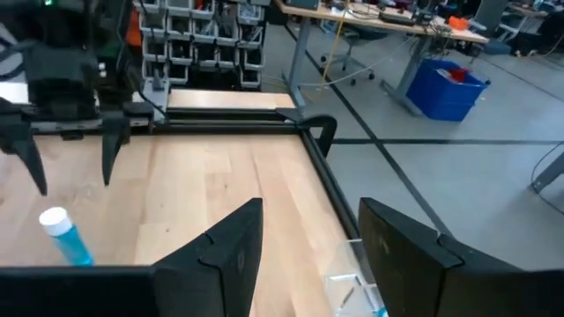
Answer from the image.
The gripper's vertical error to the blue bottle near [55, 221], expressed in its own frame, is 103 millimetres down.
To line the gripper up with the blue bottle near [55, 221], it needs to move 242 millimetres left.
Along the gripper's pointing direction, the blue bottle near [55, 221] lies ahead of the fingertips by 150 millimetres.
